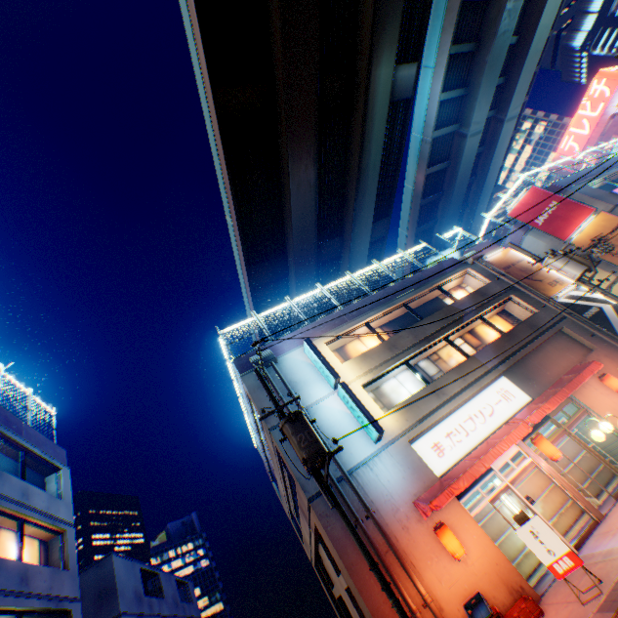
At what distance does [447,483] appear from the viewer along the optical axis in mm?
10619

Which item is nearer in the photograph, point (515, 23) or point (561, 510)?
point (561, 510)

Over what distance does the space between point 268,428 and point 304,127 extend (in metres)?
20.0

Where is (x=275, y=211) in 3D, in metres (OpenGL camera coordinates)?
(-2.88, 8.42, -26.96)

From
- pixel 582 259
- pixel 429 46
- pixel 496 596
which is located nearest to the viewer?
pixel 496 596

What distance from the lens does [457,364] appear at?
49.5ft

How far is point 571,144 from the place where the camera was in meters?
58.7

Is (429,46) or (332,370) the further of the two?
(429,46)

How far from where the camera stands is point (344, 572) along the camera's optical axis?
10307mm

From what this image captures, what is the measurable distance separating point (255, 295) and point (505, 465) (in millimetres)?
24501

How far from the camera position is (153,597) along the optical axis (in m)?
20.5

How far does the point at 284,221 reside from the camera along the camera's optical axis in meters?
27.7

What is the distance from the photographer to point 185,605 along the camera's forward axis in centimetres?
2540

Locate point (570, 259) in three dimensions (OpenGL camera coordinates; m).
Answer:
(13.08, 2.49, -15.61)

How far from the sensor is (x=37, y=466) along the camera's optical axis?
14.7 m

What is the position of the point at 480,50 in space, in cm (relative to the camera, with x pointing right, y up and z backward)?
(1435, 2161, -2606)

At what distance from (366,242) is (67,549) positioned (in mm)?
31220

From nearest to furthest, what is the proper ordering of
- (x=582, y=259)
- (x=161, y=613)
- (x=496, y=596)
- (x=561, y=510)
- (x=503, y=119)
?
1. (x=496, y=596)
2. (x=561, y=510)
3. (x=582, y=259)
4. (x=161, y=613)
5. (x=503, y=119)

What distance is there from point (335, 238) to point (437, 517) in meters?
26.1

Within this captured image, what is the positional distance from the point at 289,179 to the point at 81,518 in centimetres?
8093

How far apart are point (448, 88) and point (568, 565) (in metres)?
33.0

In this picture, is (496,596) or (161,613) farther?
(161,613)

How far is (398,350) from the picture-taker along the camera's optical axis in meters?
15.5
